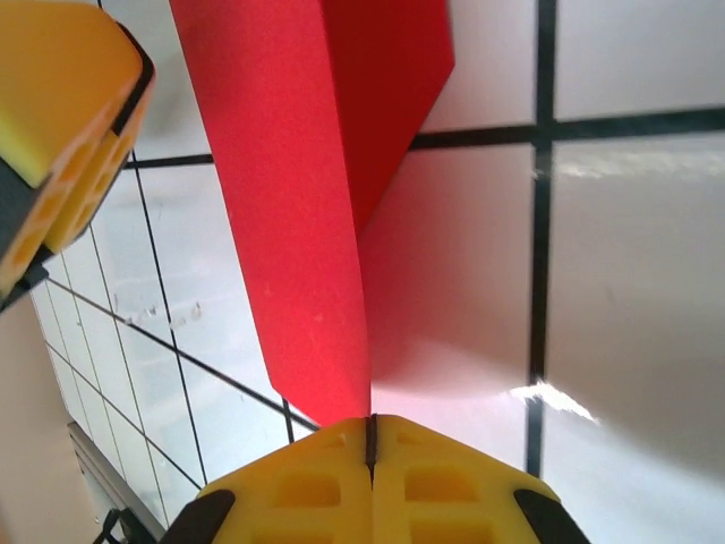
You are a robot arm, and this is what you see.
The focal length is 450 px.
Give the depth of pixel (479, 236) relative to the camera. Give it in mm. 99 mm.
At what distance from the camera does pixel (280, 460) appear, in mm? 72 mm.
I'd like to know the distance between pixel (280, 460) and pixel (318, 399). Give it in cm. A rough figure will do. 7 cm.
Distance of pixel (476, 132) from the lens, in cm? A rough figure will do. 9 cm.
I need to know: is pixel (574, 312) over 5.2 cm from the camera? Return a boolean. True
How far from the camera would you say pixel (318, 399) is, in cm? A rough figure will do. 14 cm.
